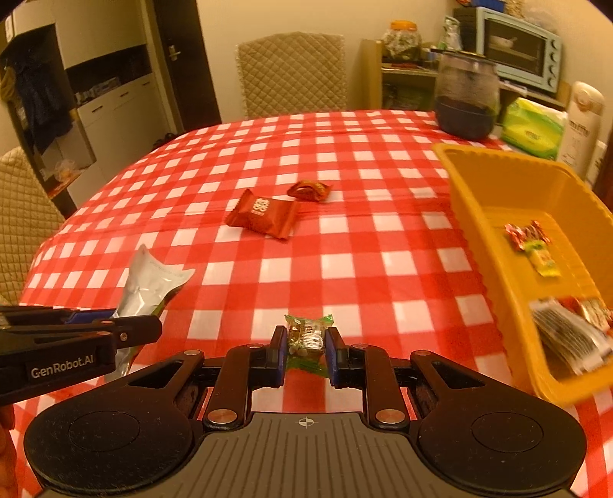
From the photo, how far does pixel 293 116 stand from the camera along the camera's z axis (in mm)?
560

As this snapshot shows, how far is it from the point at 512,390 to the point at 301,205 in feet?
0.921

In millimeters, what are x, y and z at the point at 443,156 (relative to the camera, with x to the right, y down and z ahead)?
(135, -107, 244)

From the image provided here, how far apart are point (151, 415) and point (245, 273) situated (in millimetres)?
206

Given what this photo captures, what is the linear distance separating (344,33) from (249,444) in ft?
4.646

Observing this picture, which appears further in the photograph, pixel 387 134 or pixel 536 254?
pixel 387 134

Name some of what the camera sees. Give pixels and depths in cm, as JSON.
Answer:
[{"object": "small red candy", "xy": [308, 190], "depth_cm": 31.3}, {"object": "yellow bin", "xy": [482, 180], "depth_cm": 26.8}, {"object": "red packet", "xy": [262, 213], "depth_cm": 27.8}, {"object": "small green-wrapped candy", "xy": [307, 337], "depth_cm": 13.5}]

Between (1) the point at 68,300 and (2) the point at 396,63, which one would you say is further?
(2) the point at 396,63

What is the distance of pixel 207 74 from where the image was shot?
7.802ft

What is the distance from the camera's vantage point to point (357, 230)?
0.278 m

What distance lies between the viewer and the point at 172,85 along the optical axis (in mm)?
2452

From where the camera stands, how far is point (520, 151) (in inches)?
16.11

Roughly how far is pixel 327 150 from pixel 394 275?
258 mm

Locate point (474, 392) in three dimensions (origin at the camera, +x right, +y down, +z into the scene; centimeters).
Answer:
(4.4, 3.3, 6.0)

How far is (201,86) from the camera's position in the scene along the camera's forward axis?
2.472m

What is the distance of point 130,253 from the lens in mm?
295

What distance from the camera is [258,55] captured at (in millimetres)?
894

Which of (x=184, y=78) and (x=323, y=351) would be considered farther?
(x=184, y=78)
